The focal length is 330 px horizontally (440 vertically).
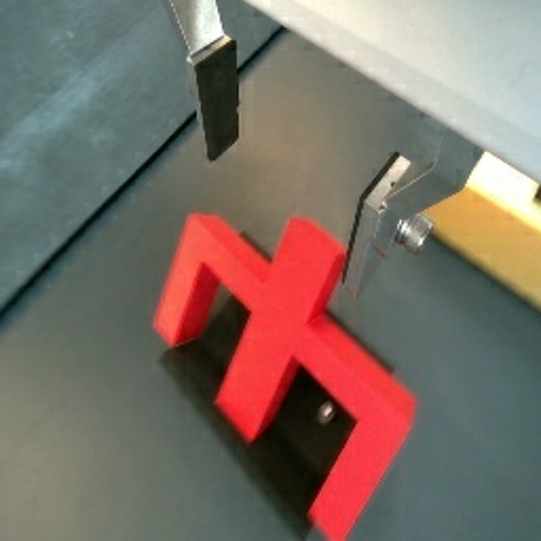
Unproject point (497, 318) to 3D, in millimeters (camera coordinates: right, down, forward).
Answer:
(174, 27, 244)

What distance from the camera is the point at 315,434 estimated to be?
8.59 inches

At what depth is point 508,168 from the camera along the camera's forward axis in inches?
8.98

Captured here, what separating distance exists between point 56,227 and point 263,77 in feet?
0.785

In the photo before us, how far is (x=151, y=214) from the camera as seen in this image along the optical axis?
0.307 m

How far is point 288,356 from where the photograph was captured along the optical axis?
18.2 centimetres

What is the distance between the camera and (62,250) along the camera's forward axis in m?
0.299

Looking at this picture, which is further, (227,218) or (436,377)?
(227,218)

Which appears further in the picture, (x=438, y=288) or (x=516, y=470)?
(x=438, y=288)

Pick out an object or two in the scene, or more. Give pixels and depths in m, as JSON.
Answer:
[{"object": "board", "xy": [510, 222], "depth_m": 0.221}]

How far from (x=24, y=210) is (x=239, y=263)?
0.684 ft

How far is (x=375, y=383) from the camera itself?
167 mm

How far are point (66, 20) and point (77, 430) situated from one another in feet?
0.865

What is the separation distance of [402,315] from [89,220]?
0.283 metres

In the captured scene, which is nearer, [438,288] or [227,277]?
[227,277]

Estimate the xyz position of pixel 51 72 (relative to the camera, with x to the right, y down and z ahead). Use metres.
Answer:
(-0.187, -0.130, 0.286)

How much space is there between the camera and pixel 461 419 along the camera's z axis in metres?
0.219

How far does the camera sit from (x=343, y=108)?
339 millimetres
